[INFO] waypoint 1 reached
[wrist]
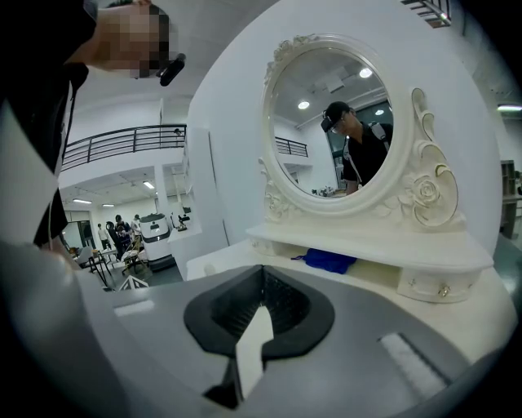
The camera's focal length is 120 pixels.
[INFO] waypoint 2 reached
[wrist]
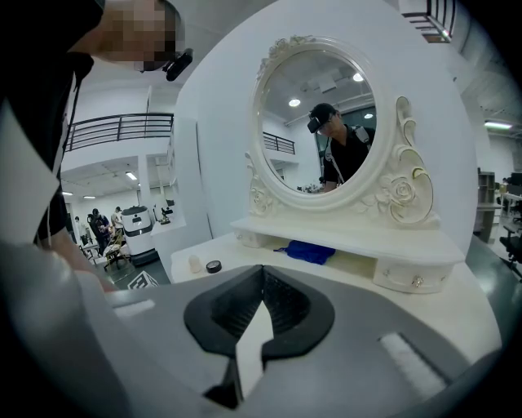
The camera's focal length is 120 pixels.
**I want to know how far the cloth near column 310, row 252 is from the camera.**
Approx. 0.34 m

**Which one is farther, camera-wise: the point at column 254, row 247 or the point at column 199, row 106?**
The point at column 199, row 106

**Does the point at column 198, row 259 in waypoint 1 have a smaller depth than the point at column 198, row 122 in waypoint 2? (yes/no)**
Yes

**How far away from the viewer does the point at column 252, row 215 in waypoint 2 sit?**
Approx. 0.62 m

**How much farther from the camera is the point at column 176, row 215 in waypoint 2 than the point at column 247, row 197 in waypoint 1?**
0.87 m

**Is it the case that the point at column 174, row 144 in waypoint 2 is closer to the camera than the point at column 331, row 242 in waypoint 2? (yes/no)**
No

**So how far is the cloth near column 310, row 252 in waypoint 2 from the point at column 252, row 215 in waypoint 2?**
Approx. 0.36 m

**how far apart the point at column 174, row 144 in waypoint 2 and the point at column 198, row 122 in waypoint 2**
Approx. 0.37 m

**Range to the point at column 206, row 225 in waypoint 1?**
Approx. 1.21 m

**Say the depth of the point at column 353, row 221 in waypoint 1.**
Approx. 0.29 m

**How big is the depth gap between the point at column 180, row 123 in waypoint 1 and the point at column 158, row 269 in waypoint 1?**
Approx. 1.61 m

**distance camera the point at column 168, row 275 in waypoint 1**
Approx. 1.65 m

